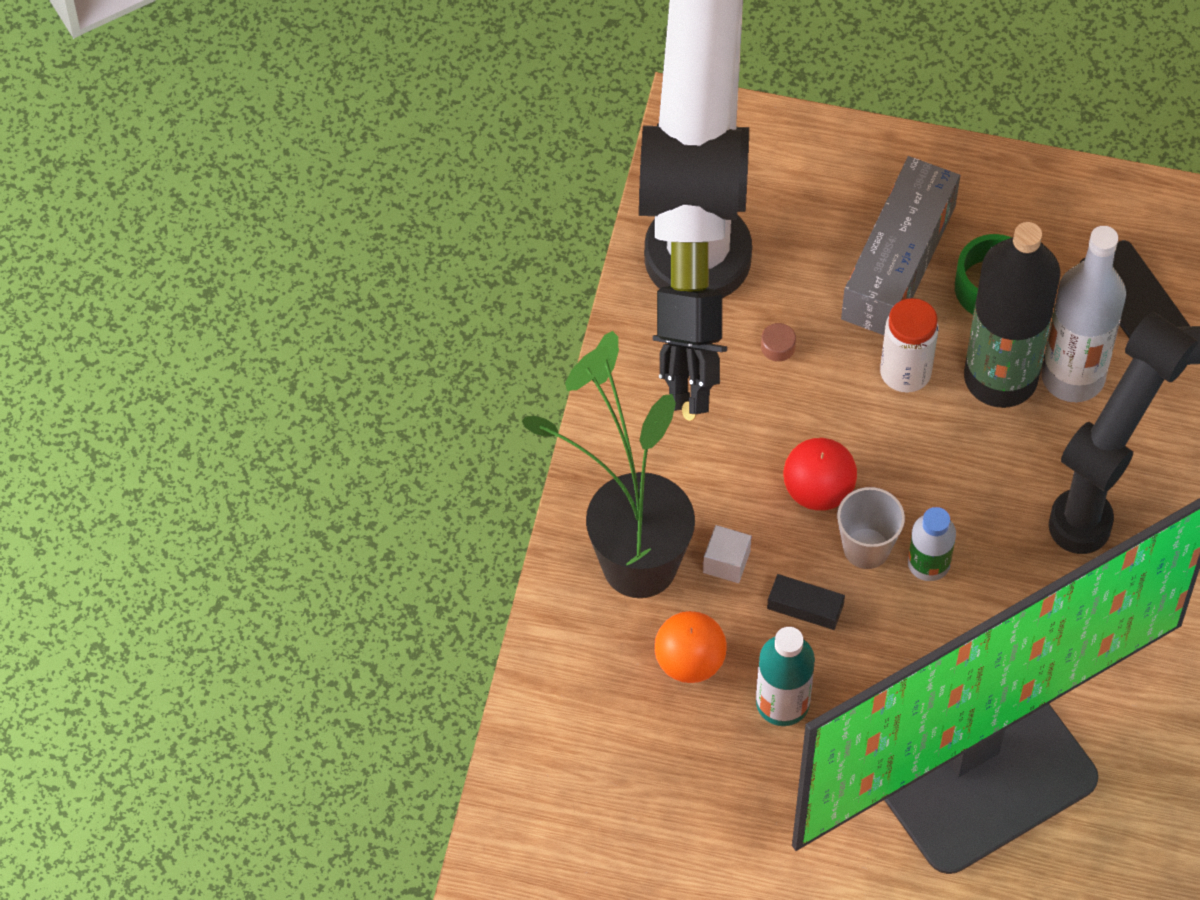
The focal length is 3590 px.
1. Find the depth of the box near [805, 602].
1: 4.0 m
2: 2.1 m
1
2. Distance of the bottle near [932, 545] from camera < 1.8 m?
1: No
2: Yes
1
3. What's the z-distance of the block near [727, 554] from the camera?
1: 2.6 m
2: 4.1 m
2
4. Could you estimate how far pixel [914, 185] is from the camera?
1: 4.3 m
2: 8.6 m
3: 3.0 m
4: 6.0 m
1
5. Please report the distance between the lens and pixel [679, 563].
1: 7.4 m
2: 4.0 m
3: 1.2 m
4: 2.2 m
2
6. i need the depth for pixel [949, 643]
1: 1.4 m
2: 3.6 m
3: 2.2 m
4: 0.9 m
2
